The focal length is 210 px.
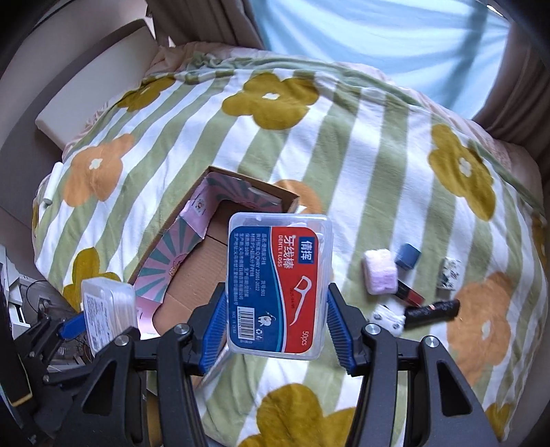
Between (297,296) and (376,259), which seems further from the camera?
(376,259)

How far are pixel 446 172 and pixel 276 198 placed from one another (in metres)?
0.403

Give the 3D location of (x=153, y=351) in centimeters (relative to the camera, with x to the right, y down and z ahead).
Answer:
(-4.9, 4.7, 6.4)

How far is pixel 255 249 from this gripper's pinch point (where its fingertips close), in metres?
0.034

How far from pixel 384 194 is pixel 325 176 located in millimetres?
124

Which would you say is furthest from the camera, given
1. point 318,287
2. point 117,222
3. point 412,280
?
point 117,222

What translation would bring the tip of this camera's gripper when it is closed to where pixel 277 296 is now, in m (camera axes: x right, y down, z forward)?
(0.000, -0.003, -0.021)

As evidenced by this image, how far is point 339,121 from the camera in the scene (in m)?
0.407

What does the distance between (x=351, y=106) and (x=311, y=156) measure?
210 mm

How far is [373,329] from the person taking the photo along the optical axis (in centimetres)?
7.3

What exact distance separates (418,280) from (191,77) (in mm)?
900

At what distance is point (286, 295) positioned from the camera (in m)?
0.108

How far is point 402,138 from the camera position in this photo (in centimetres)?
40.1

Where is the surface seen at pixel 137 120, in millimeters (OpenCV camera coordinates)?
(-440, -361, 492)

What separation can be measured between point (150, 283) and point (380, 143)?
50.8 centimetres

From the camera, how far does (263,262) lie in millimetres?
112

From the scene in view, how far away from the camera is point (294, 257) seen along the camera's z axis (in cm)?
10.9

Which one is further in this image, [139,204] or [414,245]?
[139,204]

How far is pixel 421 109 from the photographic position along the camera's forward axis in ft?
1.321

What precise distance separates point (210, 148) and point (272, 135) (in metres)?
0.141

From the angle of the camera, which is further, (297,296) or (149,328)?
(149,328)

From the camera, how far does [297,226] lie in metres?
0.111

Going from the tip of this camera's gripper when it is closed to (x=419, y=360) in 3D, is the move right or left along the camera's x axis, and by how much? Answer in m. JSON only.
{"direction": "right", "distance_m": 0.057}

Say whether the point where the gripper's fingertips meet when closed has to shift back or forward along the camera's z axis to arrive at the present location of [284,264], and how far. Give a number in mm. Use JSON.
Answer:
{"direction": "back", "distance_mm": 19}

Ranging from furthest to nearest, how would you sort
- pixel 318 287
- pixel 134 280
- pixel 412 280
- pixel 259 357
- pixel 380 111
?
pixel 380 111
pixel 412 280
pixel 259 357
pixel 134 280
pixel 318 287

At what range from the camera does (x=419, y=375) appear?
0.171 feet

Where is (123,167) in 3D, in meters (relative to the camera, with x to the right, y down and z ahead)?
(-0.377, -0.164, 0.404)
